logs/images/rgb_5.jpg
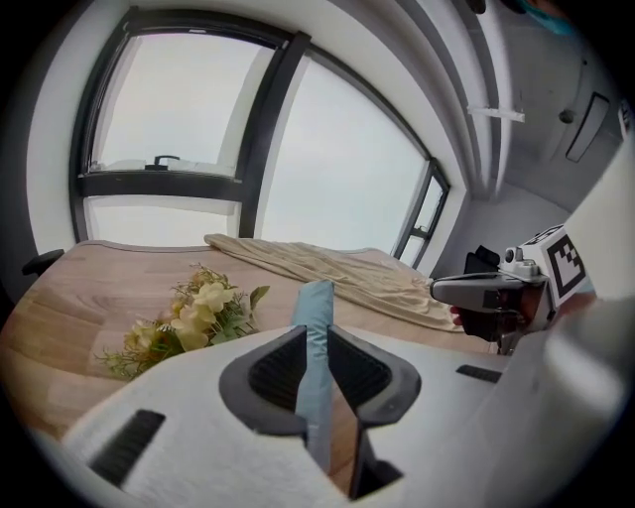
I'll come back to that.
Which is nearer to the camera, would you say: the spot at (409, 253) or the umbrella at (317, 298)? the umbrella at (317, 298)
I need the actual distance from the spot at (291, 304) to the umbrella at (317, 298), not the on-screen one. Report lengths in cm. 9.4 centimetres
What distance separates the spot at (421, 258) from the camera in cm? 223.4 centimetres
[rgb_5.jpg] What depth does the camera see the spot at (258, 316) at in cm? 24.0 centimetres
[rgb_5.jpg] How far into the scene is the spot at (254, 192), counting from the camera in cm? 64.5 centimetres
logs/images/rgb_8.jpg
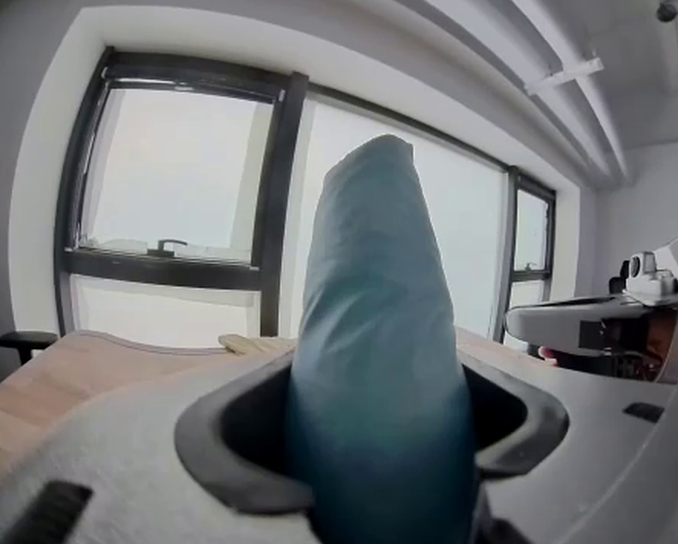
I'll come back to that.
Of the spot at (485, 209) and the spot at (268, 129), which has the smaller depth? the spot at (268, 129)
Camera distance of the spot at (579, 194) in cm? 150.9 centimetres
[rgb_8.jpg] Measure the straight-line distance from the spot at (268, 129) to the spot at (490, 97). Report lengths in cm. 121.1 centimetres
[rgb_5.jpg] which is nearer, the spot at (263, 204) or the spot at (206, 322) the spot at (206, 322)
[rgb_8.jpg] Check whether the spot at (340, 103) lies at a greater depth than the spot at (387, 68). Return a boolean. true
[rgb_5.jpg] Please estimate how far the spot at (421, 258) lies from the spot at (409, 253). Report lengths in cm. 39.0 centimetres
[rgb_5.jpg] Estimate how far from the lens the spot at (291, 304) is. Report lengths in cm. 29.2 centimetres
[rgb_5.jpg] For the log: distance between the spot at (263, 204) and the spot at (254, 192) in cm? 12.6 centimetres
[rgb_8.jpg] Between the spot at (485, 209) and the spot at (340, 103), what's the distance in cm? 128.3 centimetres
